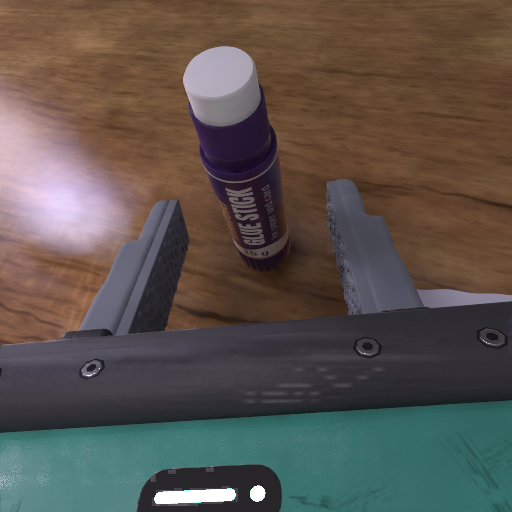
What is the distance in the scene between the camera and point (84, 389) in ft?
0.24

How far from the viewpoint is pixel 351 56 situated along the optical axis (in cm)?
23.2

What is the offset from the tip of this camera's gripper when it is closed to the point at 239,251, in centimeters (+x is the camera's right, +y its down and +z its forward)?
(-0.7, 1.6, 1.1)

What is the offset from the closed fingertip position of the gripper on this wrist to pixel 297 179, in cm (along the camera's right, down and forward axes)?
(2.1, -2.0, 3.8)

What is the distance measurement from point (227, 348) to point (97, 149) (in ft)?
0.62

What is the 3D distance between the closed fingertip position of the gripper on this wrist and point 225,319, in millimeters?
49

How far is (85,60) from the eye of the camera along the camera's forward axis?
26.1 cm

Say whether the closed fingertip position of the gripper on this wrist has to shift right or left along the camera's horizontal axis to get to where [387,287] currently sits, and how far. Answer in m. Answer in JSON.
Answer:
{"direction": "right", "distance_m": 0.033}

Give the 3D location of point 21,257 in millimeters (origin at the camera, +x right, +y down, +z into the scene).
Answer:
(-117, 1, 204)

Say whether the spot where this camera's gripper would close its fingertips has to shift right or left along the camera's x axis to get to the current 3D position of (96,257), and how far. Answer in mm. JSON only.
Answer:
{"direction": "left", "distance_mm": 77}

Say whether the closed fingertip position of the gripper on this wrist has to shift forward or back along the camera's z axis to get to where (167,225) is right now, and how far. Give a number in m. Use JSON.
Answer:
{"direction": "back", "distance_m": 0.020}

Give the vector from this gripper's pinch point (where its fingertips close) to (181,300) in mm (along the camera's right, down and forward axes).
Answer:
(-33, 38, 19)

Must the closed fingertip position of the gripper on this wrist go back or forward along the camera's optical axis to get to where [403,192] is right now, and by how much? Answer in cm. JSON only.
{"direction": "forward", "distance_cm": 2.7}

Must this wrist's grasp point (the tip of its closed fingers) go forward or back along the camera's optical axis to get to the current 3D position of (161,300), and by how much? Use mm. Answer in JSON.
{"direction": "back", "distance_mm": 36}

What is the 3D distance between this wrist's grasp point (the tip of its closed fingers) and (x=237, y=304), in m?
0.04

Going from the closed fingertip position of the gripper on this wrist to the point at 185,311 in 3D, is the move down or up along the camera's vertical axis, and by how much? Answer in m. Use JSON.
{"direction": "down", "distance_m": 0.042}

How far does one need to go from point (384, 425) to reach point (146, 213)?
17.0 centimetres

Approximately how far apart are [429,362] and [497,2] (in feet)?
0.85

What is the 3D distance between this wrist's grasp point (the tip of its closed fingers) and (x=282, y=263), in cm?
3.1

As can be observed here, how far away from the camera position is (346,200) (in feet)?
0.46
